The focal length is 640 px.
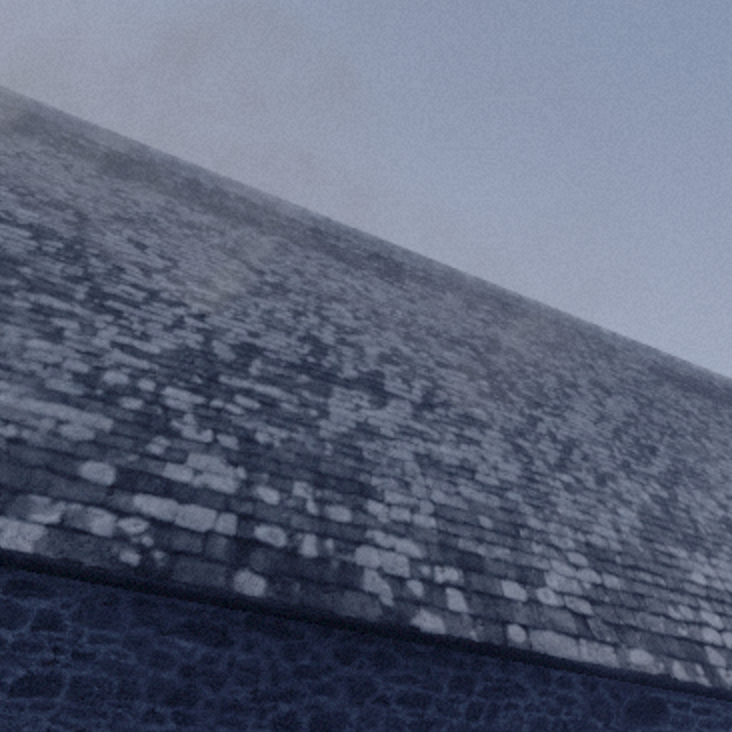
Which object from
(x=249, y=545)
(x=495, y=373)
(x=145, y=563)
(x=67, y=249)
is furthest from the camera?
(x=495, y=373)

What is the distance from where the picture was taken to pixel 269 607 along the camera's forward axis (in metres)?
6.43

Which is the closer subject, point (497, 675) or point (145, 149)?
point (497, 675)

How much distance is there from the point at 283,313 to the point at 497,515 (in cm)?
467

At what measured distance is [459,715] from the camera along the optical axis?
7.17 meters

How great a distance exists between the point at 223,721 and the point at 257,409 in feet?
11.8

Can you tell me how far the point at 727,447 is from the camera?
1351 cm

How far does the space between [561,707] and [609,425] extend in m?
5.90

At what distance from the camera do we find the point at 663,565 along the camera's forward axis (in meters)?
9.51

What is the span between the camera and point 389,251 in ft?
45.8

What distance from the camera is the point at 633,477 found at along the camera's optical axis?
11003 mm

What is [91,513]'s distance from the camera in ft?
21.0

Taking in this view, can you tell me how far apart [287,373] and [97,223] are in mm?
4084

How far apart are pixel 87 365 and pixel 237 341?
7.16 feet

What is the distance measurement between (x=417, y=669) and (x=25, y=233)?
7956 mm

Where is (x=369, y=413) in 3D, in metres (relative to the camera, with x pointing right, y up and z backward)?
(0.06, -0.69, -9.36)

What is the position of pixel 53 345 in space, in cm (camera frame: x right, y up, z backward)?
(-375, 25, -793)

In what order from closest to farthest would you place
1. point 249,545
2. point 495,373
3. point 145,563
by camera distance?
point 145,563, point 249,545, point 495,373

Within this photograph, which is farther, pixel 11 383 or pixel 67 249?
pixel 67 249

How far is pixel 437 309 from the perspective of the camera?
1304 cm

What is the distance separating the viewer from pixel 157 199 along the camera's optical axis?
468 inches

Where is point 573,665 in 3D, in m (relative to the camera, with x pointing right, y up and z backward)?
(2.47, -3.55, -7.43)

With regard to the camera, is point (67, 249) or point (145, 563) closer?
point (145, 563)
